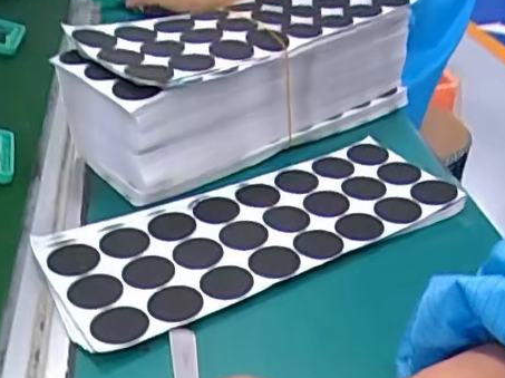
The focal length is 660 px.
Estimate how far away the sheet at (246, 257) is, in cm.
47.4
